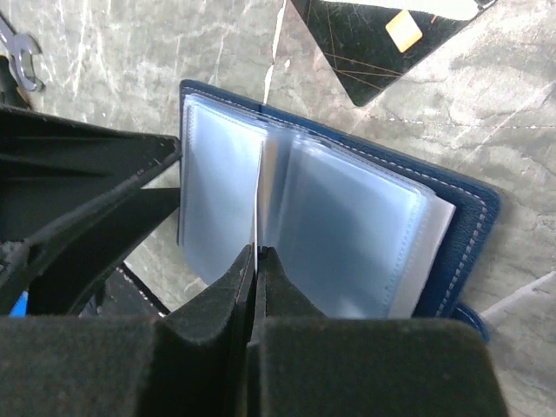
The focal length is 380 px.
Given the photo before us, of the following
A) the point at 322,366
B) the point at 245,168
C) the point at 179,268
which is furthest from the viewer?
the point at 179,268

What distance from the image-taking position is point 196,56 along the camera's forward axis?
0.190m

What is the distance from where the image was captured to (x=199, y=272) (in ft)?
0.740

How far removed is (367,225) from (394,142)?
0.031m

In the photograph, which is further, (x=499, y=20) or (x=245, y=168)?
(x=245, y=168)

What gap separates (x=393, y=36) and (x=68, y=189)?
0.458 ft

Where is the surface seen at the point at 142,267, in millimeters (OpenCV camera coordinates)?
(-107, 46, 294)

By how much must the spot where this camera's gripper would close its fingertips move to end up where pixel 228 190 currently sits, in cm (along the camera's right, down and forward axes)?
(-1.7, -2.7, 3.2)

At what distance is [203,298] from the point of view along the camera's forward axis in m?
0.092

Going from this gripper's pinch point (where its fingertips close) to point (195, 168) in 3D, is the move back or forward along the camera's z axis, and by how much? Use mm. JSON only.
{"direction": "forward", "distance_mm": 46}

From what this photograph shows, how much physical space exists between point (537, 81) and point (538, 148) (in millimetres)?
18

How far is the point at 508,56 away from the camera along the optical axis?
0.106 metres

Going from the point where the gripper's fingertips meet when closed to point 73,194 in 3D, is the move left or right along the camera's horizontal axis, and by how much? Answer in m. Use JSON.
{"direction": "left", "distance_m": 0.079}

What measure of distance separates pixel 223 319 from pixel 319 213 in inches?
3.21

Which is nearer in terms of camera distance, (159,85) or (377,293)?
(377,293)

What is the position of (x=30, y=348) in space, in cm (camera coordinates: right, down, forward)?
(-2.1, 1.2, 3.1)

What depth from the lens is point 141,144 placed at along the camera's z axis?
17.6 cm

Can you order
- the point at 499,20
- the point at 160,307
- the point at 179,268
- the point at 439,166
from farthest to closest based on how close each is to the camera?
the point at 160,307 > the point at 179,268 > the point at 439,166 > the point at 499,20

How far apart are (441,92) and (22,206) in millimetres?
161

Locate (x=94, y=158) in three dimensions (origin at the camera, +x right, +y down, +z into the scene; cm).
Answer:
(-8.2, -2.2, 16.6)

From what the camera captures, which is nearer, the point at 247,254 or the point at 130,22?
the point at 247,254

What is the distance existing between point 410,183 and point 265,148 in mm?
59

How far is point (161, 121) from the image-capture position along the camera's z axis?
22.5cm

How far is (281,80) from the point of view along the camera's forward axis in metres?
0.159

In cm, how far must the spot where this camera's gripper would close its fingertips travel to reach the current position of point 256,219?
2.3

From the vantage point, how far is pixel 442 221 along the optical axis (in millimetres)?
123

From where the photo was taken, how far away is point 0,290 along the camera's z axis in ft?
0.409
